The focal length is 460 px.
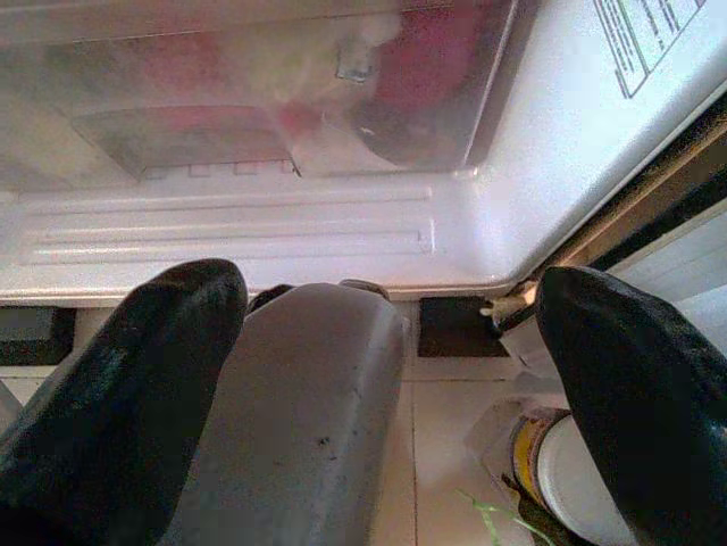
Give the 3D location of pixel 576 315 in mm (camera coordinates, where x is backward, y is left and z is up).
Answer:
(-85, -39, -9)

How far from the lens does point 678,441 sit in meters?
0.061

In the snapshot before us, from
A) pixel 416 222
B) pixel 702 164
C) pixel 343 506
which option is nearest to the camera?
pixel 343 506

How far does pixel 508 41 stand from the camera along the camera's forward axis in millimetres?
283

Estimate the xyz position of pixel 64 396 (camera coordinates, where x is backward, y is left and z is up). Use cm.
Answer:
(-5.8, 3.7, -1.6)

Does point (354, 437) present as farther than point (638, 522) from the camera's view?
Yes

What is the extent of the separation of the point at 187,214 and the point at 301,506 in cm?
40.9

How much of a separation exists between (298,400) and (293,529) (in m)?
0.033

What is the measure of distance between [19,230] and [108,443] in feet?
1.762

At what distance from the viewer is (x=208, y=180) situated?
0.462 m

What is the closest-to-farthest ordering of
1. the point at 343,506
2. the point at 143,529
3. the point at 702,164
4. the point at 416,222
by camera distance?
1. the point at 143,529
2. the point at 343,506
3. the point at 702,164
4. the point at 416,222

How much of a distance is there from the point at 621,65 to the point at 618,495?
0.185 m

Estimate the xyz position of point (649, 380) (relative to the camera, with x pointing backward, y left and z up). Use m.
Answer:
(-0.066, -0.041, -0.016)

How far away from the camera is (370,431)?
12.0cm

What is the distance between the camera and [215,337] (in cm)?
8.9

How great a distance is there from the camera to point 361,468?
4.36 inches

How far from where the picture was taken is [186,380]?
7.5 centimetres

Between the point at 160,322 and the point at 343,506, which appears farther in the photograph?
the point at 343,506

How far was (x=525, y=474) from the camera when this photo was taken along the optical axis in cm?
33.8

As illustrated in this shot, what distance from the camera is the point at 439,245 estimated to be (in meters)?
0.435

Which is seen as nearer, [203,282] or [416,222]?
[203,282]

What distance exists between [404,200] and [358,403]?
34.0 centimetres

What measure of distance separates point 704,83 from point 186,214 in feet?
1.359
